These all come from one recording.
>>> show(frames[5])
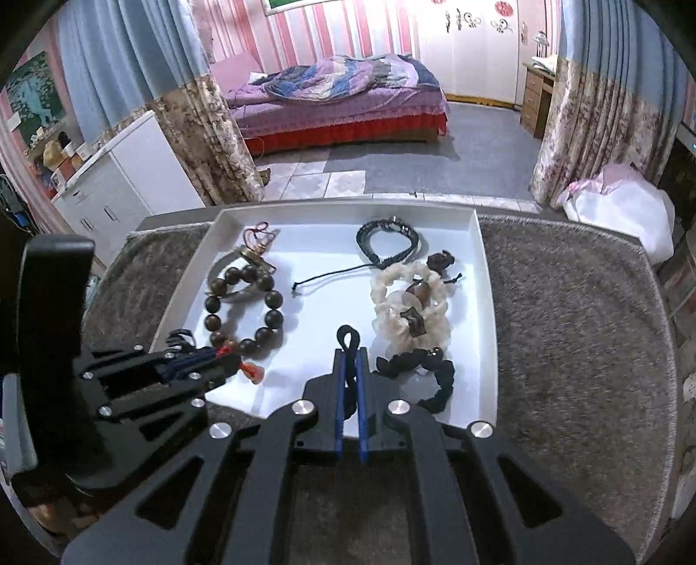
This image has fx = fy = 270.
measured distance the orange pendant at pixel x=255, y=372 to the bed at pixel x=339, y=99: 78.5 inches.
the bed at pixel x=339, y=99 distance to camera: 63.3 inches.
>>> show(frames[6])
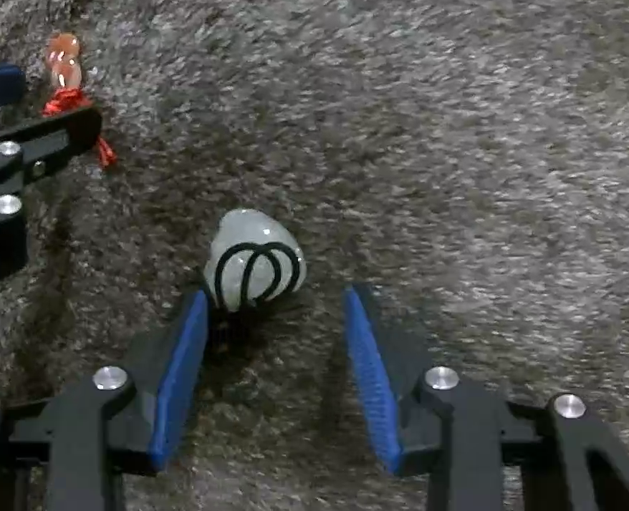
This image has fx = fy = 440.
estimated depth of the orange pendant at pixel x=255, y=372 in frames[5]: 8.4 inches.
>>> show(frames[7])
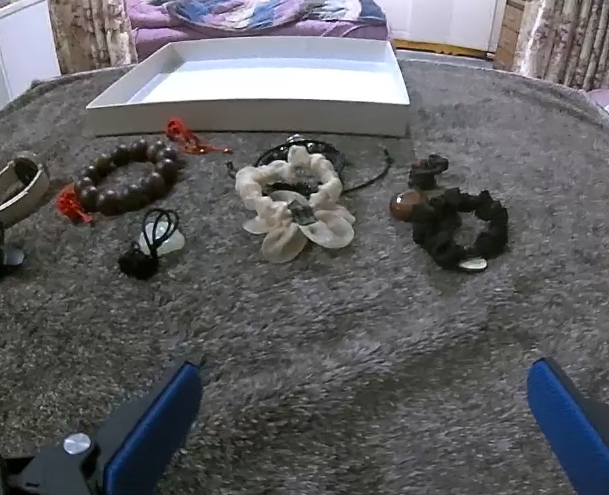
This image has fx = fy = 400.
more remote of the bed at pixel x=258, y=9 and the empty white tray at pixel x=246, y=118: The bed.
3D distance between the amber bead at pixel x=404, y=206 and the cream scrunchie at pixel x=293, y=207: 3.1 inches.
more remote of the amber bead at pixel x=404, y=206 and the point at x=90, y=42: The point at x=90, y=42.
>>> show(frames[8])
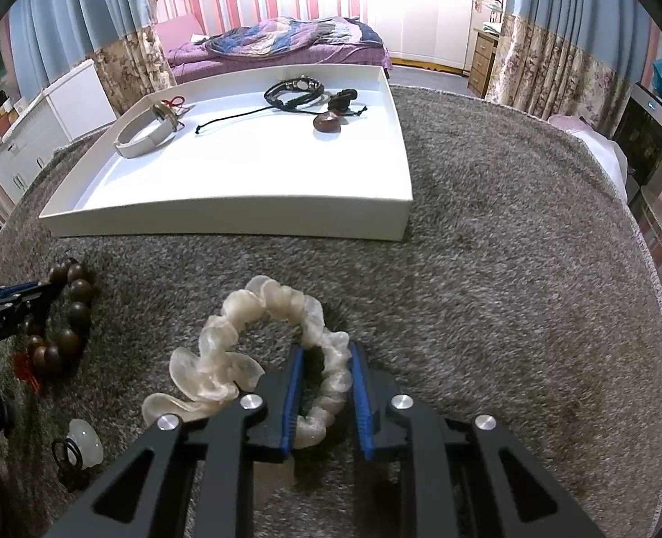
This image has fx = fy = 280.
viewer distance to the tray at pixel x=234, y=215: 6.0 inches.
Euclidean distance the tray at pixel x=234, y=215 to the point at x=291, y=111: 6.6 inches.
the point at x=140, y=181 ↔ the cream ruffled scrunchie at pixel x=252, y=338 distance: 8.0 inches.
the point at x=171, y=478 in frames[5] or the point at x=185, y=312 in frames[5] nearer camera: The point at x=171, y=478 in frames[5].
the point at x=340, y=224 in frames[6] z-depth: 5.7 inches.
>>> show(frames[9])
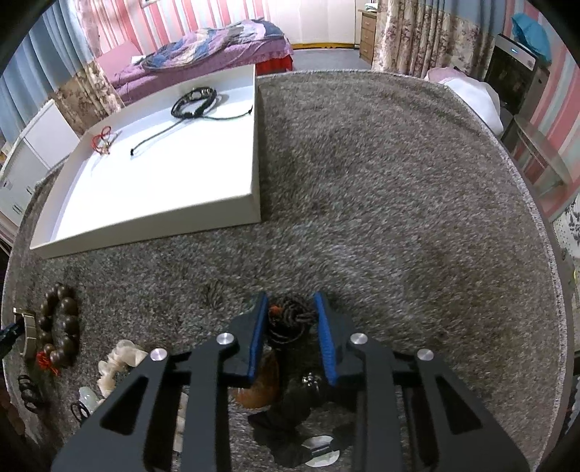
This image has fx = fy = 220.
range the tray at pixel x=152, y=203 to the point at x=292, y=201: 5.2 inches.
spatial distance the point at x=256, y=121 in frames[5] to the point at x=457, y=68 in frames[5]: 95.0 inches.
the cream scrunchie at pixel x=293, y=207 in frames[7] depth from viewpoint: 9.8 inches.
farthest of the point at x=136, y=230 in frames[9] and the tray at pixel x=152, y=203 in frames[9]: The tray at pixel x=152, y=203 in frames[9].
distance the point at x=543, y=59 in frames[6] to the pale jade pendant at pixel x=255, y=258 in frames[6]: 5.0 inches.
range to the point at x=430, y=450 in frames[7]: 5.9 inches.
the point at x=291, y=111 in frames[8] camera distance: 10.0 inches.
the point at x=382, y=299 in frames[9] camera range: 5.1 inches.
